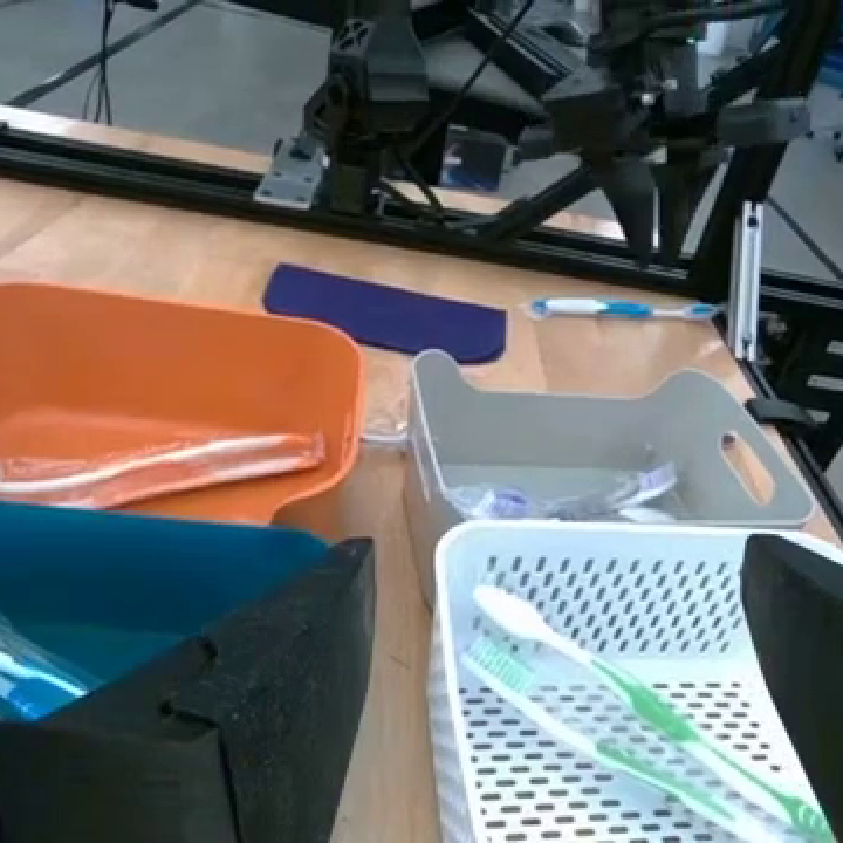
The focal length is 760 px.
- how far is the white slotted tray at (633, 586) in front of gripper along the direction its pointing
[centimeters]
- 18.8 cm ahead.
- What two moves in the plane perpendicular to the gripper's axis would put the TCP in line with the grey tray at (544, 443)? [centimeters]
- Move the gripper 2.5 cm right and 11.4 cm down.
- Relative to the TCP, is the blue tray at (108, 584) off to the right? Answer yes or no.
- no
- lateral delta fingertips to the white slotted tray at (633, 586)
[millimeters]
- 53 mm right, more or less.
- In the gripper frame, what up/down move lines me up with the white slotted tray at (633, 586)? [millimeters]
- The gripper should go 120 mm down.
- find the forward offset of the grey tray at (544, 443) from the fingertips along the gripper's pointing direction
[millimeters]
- 345 mm in the pointing direction.
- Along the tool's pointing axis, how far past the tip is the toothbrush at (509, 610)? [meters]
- 0.166 m or so.
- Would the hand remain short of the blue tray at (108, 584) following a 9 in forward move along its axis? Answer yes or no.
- no
